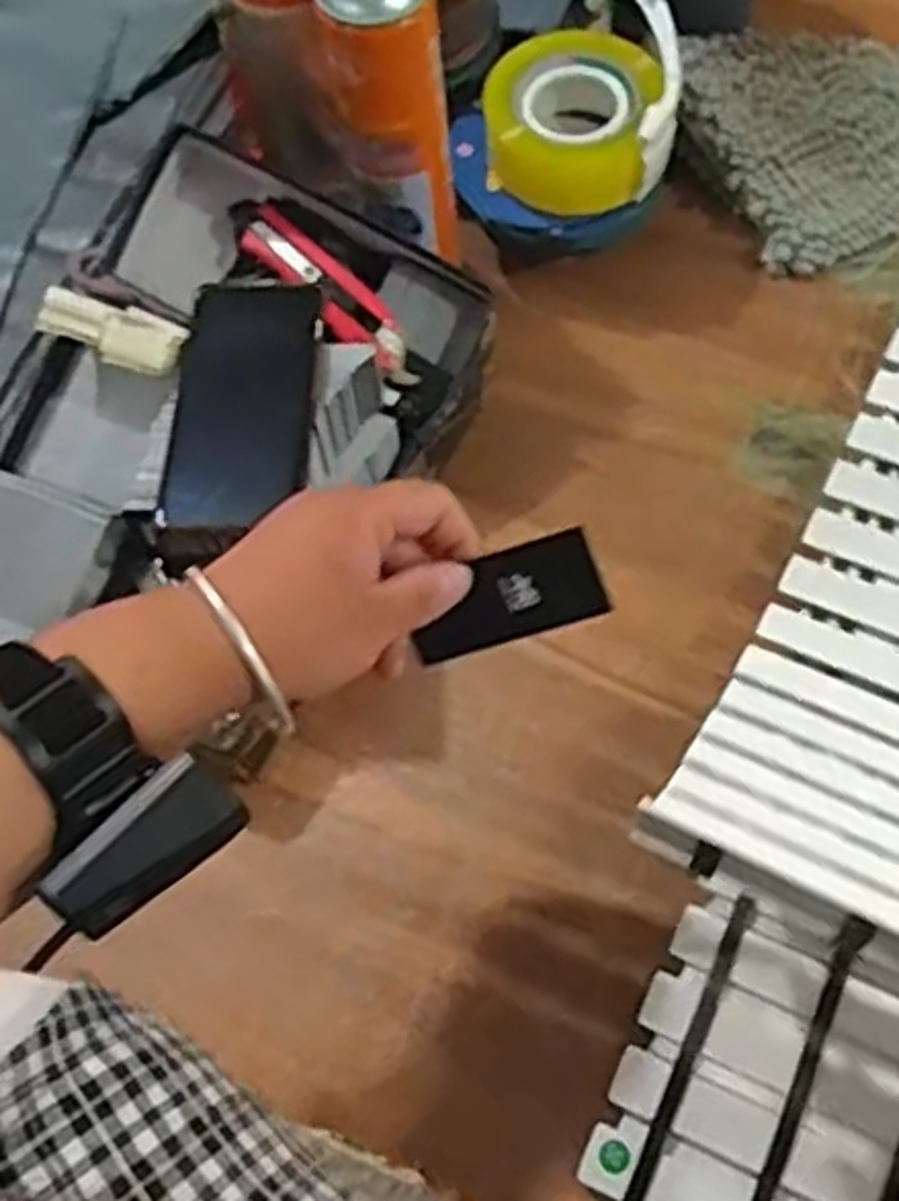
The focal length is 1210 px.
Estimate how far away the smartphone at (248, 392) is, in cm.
65.7
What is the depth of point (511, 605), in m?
0.508
